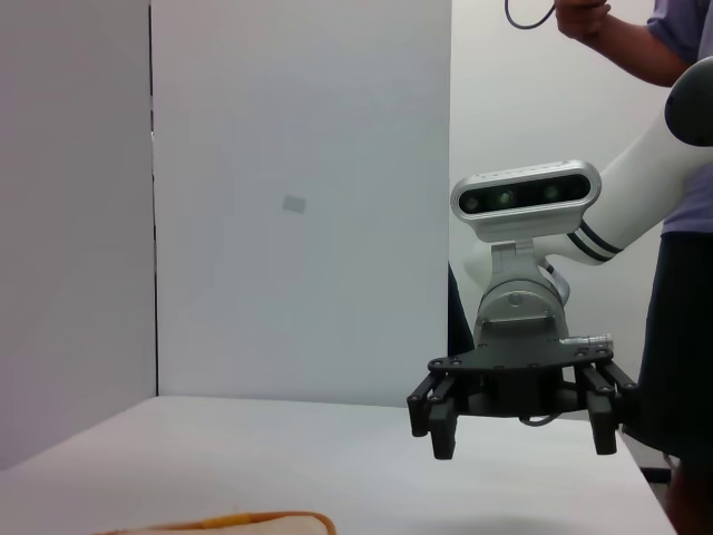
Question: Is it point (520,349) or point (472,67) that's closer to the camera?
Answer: point (520,349)

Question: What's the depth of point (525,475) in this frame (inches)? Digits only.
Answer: 25.7

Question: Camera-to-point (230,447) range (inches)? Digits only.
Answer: 29.4

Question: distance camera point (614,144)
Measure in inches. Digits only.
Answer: 70.8

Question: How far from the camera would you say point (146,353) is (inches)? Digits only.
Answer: 37.3

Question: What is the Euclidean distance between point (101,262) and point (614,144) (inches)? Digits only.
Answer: 56.2

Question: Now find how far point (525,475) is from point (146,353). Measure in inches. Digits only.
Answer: 21.4

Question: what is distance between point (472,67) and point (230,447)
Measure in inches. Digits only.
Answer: 54.7

